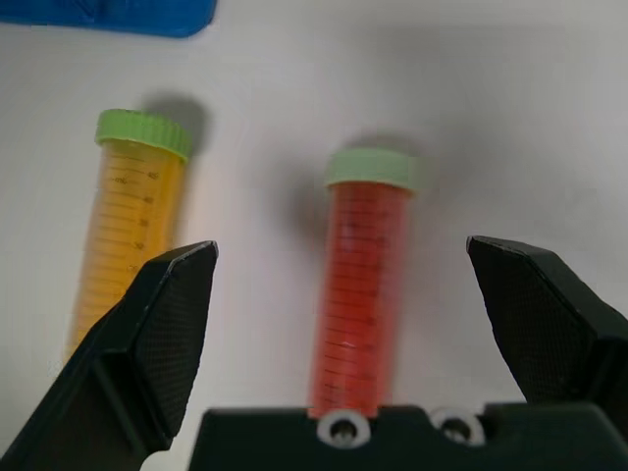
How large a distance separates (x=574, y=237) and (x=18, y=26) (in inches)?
10.18

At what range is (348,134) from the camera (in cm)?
15.9

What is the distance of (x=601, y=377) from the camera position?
6.1cm

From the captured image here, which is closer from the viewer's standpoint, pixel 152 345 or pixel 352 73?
pixel 152 345

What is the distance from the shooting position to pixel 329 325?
0.452ft

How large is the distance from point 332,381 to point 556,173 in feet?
0.377

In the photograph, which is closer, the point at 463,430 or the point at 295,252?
the point at 463,430

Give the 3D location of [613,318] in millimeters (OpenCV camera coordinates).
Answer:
(49, 14, 62)

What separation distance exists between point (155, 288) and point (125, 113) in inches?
4.00

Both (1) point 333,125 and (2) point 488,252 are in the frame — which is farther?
(1) point 333,125

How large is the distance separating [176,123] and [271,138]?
0.043 m

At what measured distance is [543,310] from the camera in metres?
0.071

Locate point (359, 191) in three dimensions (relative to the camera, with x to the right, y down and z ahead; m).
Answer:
(0.017, -0.015, 0.138)

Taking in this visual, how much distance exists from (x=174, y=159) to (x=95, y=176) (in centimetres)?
3.9

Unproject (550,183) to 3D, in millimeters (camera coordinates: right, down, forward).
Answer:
(91, -19, 147)

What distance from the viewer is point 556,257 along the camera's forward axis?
7.5 cm

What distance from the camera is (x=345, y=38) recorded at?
0.545ft

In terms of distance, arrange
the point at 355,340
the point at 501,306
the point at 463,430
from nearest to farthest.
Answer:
the point at 463,430
the point at 501,306
the point at 355,340

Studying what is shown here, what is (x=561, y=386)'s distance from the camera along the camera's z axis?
0.066m

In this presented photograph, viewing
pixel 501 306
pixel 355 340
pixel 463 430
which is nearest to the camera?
pixel 463 430

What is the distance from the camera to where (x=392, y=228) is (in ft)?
0.455

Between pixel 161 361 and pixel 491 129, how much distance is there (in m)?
0.145

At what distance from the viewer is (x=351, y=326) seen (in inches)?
5.31
